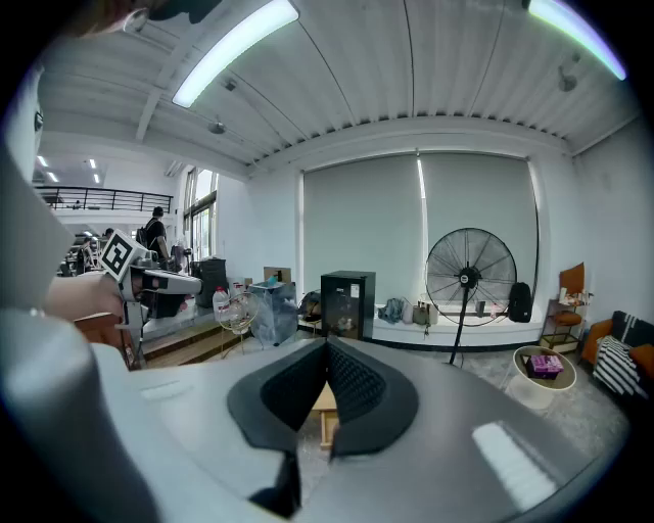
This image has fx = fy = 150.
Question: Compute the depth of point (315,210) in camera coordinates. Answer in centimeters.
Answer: Roughly 227.0cm

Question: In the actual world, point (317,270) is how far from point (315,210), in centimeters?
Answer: Roughly 90.2cm

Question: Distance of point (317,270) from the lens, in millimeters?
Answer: Roughly 2327mm

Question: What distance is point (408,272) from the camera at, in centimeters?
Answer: Roughly 183.1cm

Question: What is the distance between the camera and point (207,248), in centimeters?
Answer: Roughly 394.4cm

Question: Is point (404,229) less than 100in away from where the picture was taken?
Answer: Yes

